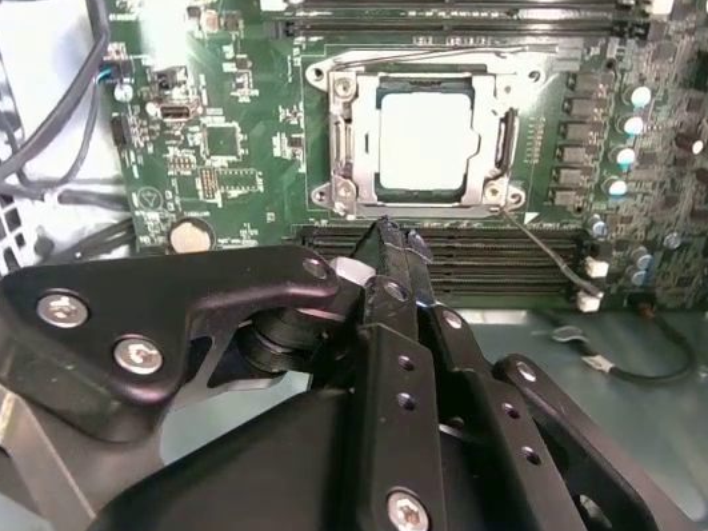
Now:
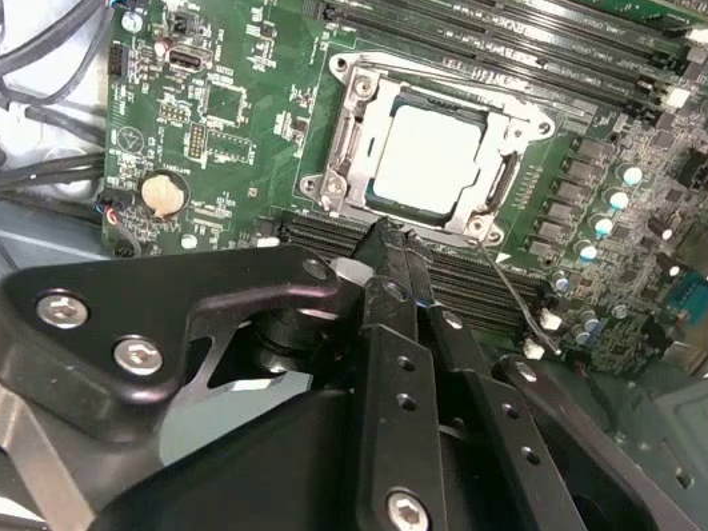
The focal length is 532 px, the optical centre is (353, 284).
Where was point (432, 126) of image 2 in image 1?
[420, 105]
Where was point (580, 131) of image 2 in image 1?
[573, 68]
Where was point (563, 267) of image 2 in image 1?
[596, 210]
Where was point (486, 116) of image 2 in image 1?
[470, 82]
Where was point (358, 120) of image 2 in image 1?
[347, 122]
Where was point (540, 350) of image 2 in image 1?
[595, 301]
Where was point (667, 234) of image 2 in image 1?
[697, 146]
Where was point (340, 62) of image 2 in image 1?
[316, 71]
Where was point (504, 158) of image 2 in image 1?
[501, 117]
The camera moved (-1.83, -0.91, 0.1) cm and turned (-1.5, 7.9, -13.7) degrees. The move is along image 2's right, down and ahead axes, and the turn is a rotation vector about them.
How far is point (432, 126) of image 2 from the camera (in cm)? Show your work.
In image 1: (420, 105)
Lens distortion: small
Without the rotation = (420, 105) rotated by (1.5, -7.9, 13.7) degrees = (389, 104)
Parallax in x = 389 - 432 = -43 px
Pixels from centre = 389 - 353 = 36 px
Depth = (focal length * move right - pixels from centre * move ahead) / parallax = (532 * (-1.83) - 36 * 0.1) / (-43) = (-973.56 - 3.6) / (-43) = -977.16 / (-43) = 22.7 cm
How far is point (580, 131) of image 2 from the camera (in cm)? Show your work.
In image 1: (573, 68)
Lens distortion: small
Without the rotation = (573, 68) rotated by (1.5, -7.9, 13.7) degrees = (537, 111)
Parallax in x = 537 - 580 = -43 px
Pixels from centre = 537 - 353 = 184 px
Depth = (focal length * move right - pixels from centre * move ahead) / parallax = (532 * (-1.83) - 184 * 0.1) / (-43) = (-973.56 - 18.4) / (-43) = -991.96 / (-43) = 23.1 cm
